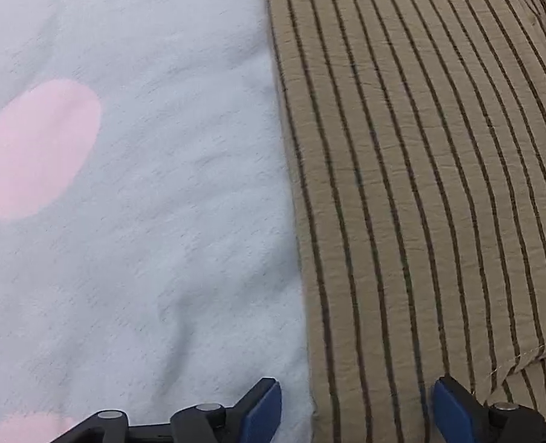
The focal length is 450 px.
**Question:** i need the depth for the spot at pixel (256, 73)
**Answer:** 19.6 cm

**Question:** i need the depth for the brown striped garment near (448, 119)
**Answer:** 18.2 cm

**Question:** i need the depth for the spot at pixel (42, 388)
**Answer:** 14.5 cm

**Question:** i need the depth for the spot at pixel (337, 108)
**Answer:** 18.3 cm

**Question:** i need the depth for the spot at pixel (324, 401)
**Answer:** 14.1 cm

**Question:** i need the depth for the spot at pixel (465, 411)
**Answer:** 9.6 cm

